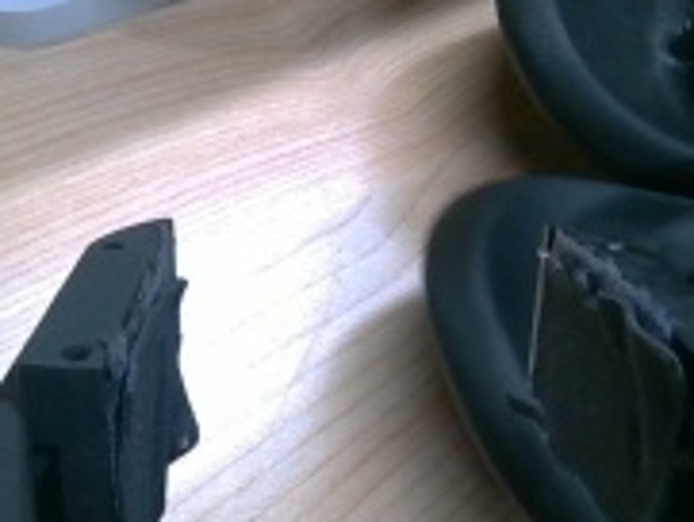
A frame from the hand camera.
Next: pixel (630, 293) or pixel (370, 500), which is closer to the camera?
=> pixel (630, 293)
distance camera pixel (212, 220)
Give it in mm.
=> 196 millimeters
Pixel (262, 193) or pixel (312, 439): which one is farther away from the camera?
=> pixel (262, 193)
I need to know if pixel (297, 297) is closer than 300 millimeters to the camera. True or false?
=> true
Checking: how far is pixel (630, 293) from pixel (370, 500)? Give it in mm.
=> 101 millimeters
What's the camera's distance to pixel (36, 47)? Give it in mm.
=> 201 millimeters
